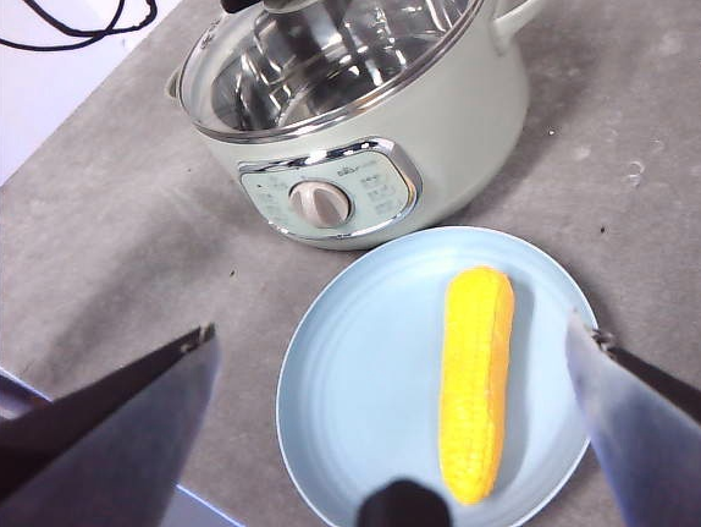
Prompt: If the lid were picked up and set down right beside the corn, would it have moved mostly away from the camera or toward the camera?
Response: Toward the camera.

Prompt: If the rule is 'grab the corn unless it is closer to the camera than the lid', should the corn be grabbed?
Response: No.

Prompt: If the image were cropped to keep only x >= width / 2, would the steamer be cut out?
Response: No.

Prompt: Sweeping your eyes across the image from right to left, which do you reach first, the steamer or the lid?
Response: The steamer.

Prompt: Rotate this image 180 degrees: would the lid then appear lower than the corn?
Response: Yes.

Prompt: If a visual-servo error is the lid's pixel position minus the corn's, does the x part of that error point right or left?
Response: Left.

